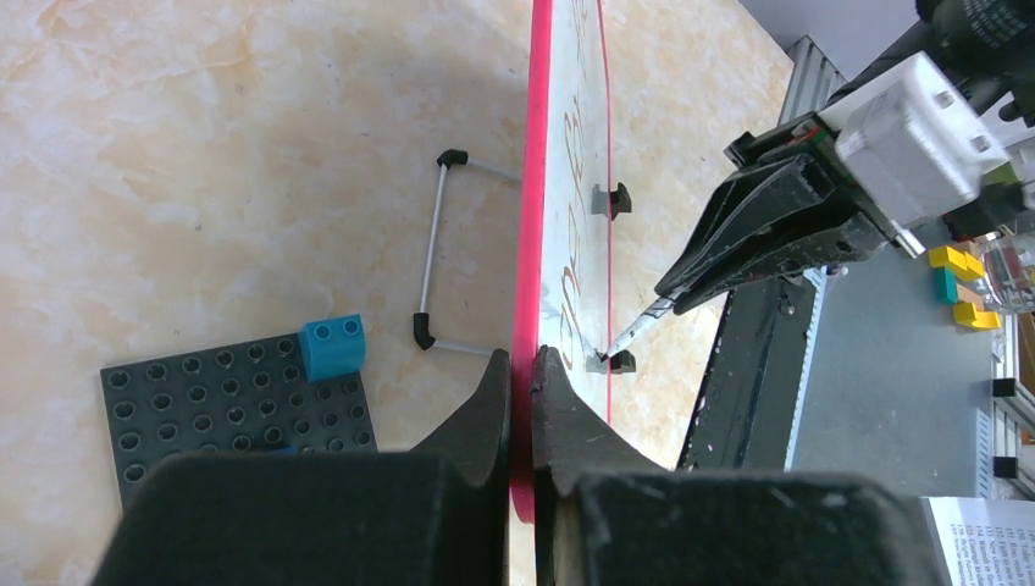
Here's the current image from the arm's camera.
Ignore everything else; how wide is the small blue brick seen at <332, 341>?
around 3.5 cm

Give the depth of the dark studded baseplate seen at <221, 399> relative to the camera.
around 28.9 cm

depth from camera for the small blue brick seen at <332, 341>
around 29.8 cm

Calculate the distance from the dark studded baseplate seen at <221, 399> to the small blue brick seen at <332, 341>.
around 6.8 cm

